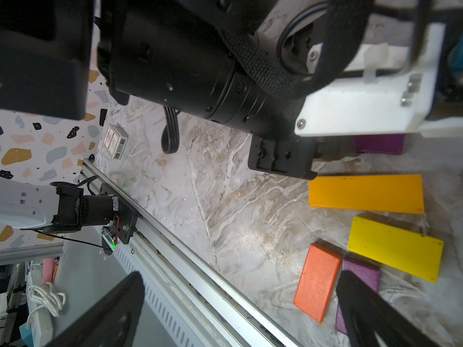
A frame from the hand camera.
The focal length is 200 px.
I want to know how far the purple block near (367, 272) is from the camera.
[A] 6.9 inches
[B] 12.4 inches
Answer: A
How wide is the short yellow block near (409, 251) from the gripper's point of view?
[A] 0.4 inches
[B] 1.2 inches
[C] 0.2 inches
[D] 0.7 inches
Answer: B
What is the Euclidean distance between the purple block near (367, 272) and the long orange block near (321, 261)?
[A] 3.3 inches
[B] 1.5 inches
[C] 7.1 inches
[D] 0.7 inches
Answer: B
